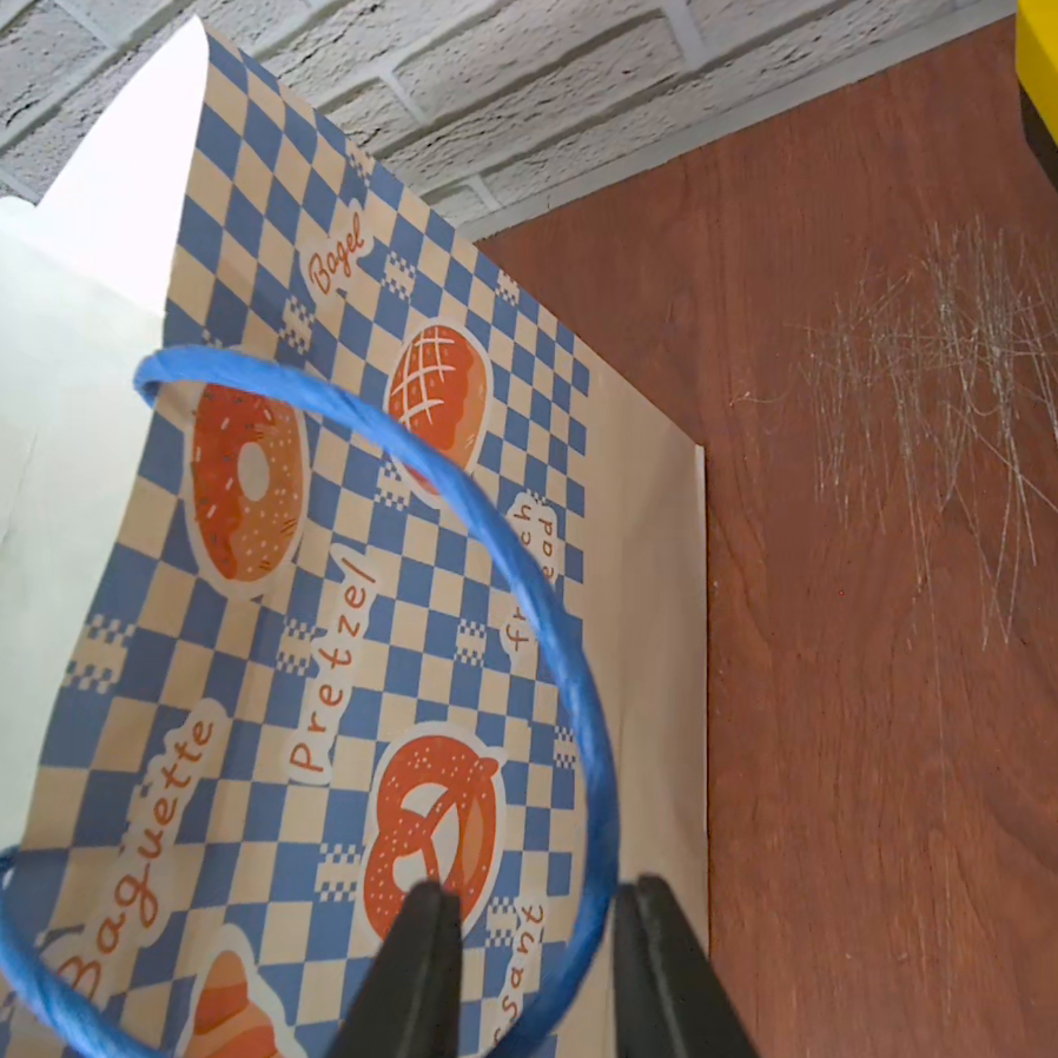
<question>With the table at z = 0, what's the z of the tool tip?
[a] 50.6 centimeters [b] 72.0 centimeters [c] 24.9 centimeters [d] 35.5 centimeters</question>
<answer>[c] 24.9 centimeters</answer>
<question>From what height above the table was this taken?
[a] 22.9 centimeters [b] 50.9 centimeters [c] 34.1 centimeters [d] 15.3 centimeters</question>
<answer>[c] 34.1 centimeters</answer>
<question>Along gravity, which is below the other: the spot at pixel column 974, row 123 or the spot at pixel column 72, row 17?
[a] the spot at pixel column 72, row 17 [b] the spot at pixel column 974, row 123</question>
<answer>[b] the spot at pixel column 974, row 123</answer>
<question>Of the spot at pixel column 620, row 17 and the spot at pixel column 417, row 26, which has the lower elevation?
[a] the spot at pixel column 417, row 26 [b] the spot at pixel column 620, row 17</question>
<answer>[b] the spot at pixel column 620, row 17</answer>
